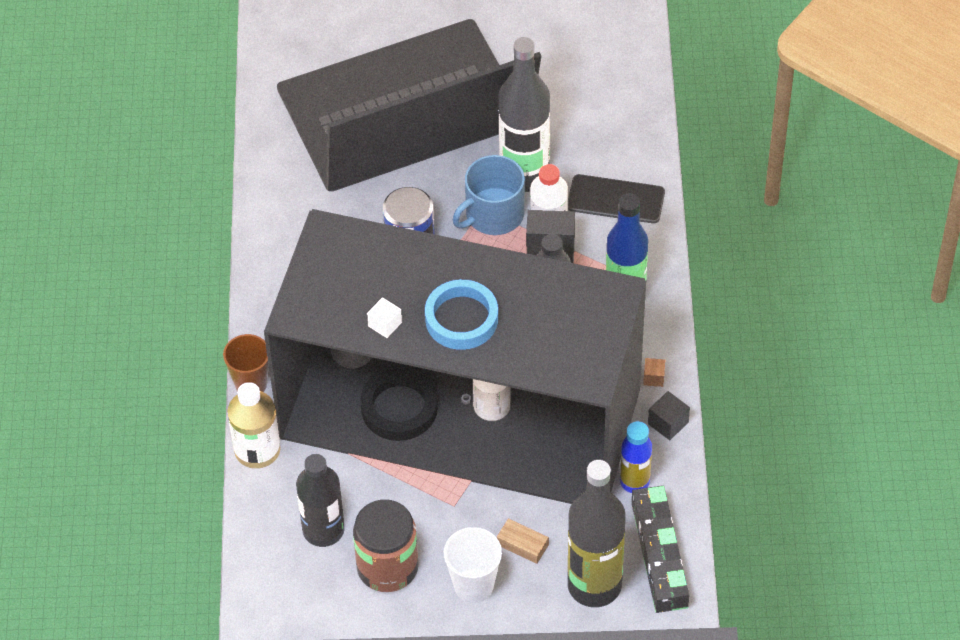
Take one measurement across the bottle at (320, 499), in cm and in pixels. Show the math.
Actual size: about 5.9 cm
Endpoints: (298, 503), (340, 497)
Apparent size = sqrt((340 - 298)^2 + (503 - 497)^2) = 42 px
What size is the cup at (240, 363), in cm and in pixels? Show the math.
Actual size: about 6.2 cm
Endpoints: (225, 363), (267, 363)
Apparent size = 267 - 225 = 42 px
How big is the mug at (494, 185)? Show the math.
Actual size: about 11.9 cm
Endpoints: (484, 233), (501, 156)
Apparent size = sqrt((501 - 484)^2 + (233 - 156)^2) = 79 px
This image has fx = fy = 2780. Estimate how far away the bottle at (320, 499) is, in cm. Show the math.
Depth = focal length * actual size / apparent size = 2780 * 5.9 / 42 = 390.5 cm
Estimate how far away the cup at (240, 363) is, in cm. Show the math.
Depth = focal length * actual size / apparent size = 2780 * 6.2 / 42 = 410.4 cm
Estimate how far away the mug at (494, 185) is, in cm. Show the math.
Depth = focal length * actual size / apparent size = 2780 * 11.9 / 79 = 418.8 cm
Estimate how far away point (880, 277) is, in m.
5.281
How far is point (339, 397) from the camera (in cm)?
402.9
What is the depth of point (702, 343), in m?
5.202
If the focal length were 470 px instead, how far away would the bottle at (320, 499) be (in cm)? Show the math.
Depth = focal length * actual size / apparent size = 470 * 5.9 / 42 = 66.0 cm
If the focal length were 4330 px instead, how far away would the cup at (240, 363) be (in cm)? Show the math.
Depth = focal length * actual size / apparent size = 4330 * 6.2 / 42 = 639.2 cm
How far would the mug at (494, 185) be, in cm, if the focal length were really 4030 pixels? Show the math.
Depth = focal length * actual size / apparent size = 4030 * 11.9 / 79 = 607.1 cm
